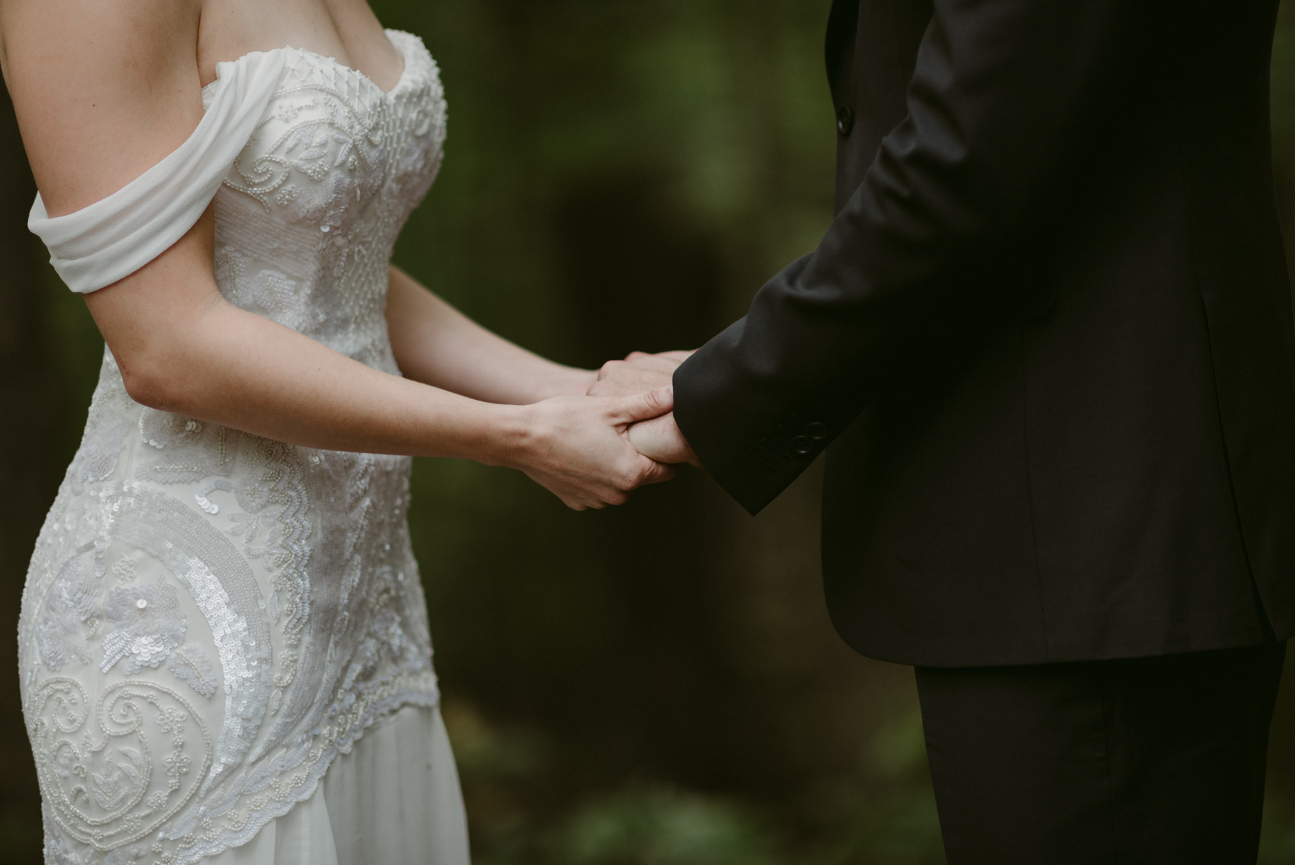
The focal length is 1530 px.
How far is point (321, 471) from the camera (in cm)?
103.2
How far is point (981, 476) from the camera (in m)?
0.92
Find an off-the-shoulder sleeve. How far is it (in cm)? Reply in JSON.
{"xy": [162, 186], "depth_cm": 90.7}
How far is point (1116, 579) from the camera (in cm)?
88.5
